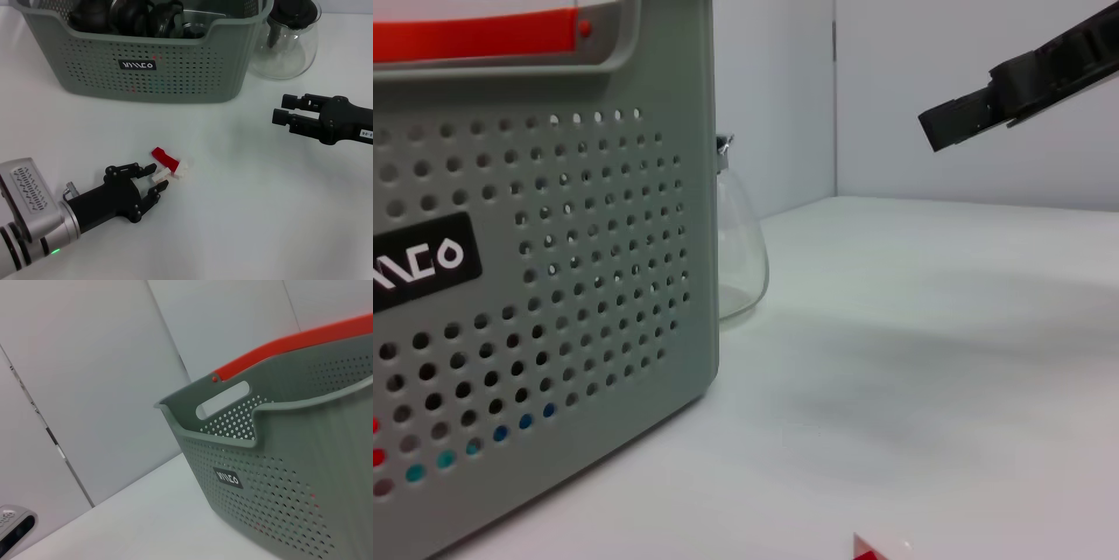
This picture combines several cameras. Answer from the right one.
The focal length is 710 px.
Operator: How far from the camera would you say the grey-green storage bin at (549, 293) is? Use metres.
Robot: 0.256 metres, roughly.
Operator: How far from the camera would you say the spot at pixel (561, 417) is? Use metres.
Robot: 0.268 metres, roughly.
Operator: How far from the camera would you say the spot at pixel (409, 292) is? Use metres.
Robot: 0.215 metres, roughly.
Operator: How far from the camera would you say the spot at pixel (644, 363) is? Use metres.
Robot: 0.306 metres, roughly.
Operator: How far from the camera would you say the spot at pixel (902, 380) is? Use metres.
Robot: 0.366 metres, roughly.
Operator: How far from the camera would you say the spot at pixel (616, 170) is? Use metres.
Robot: 0.273 metres, roughly.
